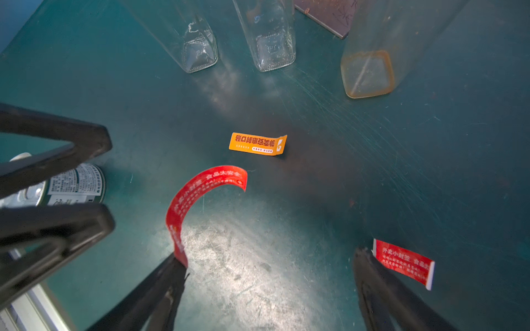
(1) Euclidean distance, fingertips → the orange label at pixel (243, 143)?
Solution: 15.6 centimetres
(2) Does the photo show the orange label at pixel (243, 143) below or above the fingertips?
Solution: Above
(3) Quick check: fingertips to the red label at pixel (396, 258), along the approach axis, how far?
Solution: 5.5 centimetres
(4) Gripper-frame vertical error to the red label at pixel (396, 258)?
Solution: Down by 7.0 centimetres
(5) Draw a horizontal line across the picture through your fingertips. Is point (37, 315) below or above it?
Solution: Below
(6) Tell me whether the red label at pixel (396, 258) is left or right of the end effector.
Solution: Right
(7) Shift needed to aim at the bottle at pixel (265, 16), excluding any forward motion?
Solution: Left by 0.1 centimetres, up by 12.1 centimetres
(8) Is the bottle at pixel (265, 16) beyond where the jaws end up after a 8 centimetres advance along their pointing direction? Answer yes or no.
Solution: Yes
